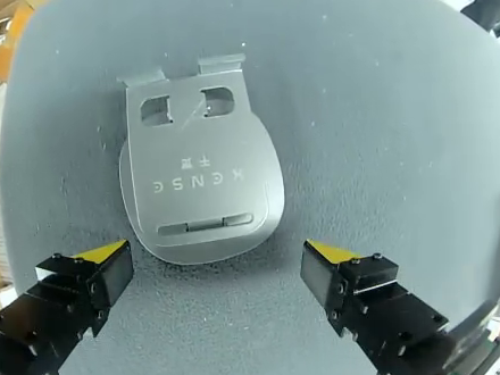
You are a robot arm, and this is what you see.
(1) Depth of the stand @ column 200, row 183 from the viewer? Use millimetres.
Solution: It's roughly 105 mm from the lens.
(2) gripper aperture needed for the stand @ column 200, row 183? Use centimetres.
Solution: I'd estimate 8.8 cm.
